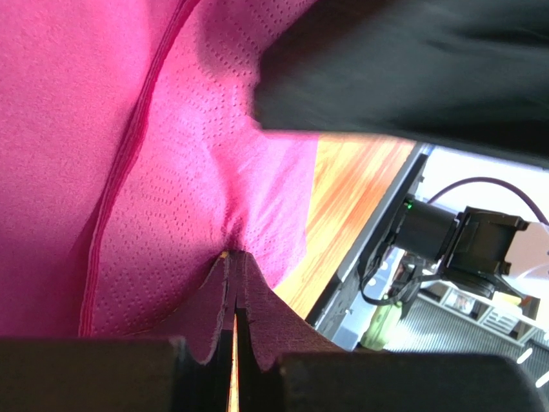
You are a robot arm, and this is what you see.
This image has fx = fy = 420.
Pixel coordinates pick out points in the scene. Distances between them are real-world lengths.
- For the log: distance between pixel (46, 96) and pixel (17, 110)?
- 0.5 cm
- What's the distance from my viewpoint to pixel (250, 76)?
- 11.0 cm
- What's the depth of pixel (164, 22) in this frame?
- 8.3 cm
- Say which is nearer to the lens: pixel (149, 113) or pixel (299, 168).
- pixel (149, 113)
- Estimate the camera's range to pixel (17, 110).
- 6.3 cm
- Depth reading at pixel (311, 301)?
- 33.3 cm
